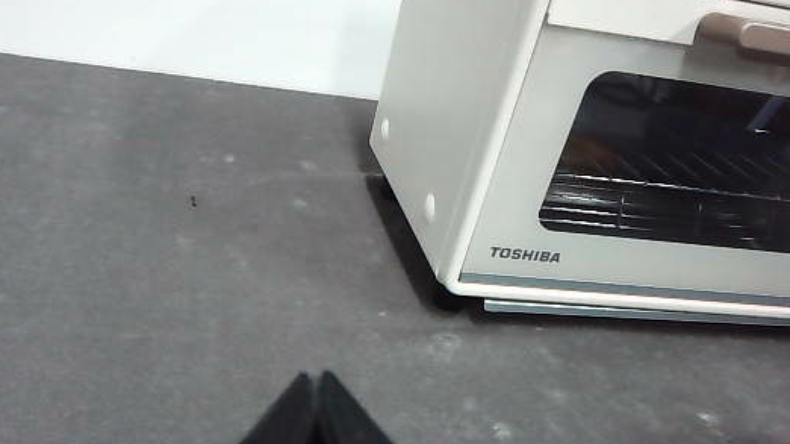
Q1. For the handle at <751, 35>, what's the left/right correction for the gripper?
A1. From here, 18 cm right.

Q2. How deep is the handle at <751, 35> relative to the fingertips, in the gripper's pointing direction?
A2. 20 cm.

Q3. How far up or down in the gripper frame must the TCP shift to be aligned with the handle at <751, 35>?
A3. Around 4 cm up, I think.

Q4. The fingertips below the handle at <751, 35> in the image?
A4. Yes.

